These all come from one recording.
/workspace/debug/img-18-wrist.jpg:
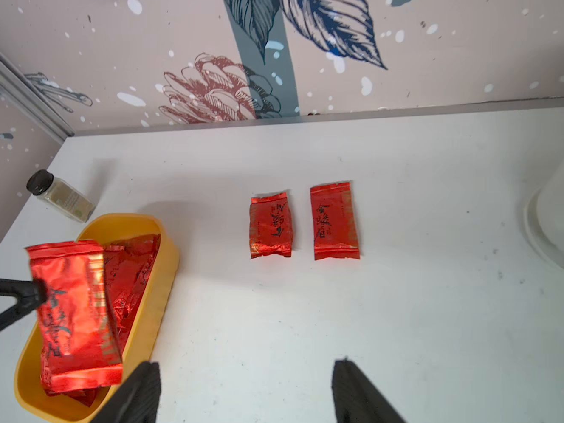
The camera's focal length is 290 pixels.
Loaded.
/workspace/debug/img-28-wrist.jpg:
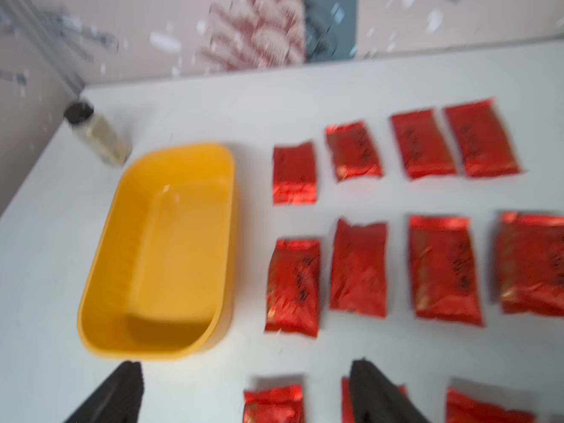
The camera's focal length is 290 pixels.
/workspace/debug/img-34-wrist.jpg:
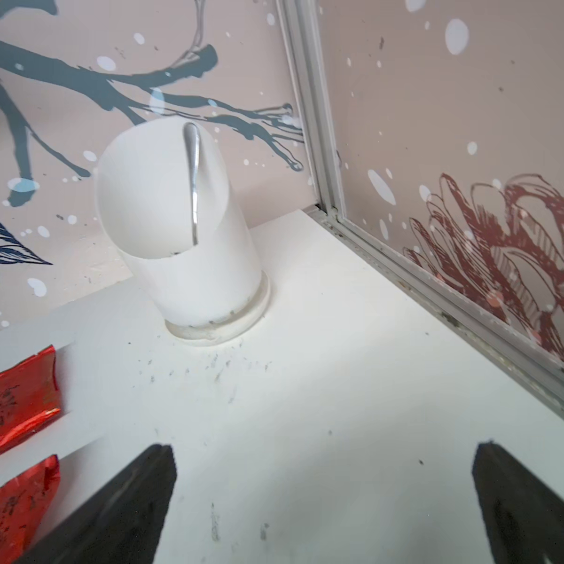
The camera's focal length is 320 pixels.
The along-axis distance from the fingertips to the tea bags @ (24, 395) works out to 0.156 m.
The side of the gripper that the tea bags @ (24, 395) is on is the left.
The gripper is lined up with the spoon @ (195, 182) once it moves 0.130 m left and 0.027 m up.
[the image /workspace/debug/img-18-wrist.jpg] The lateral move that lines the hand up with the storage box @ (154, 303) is 0.117 m left.
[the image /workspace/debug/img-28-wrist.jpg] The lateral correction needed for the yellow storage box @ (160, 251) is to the left.
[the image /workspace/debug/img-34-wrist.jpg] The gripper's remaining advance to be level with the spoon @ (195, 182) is 0.264 m.
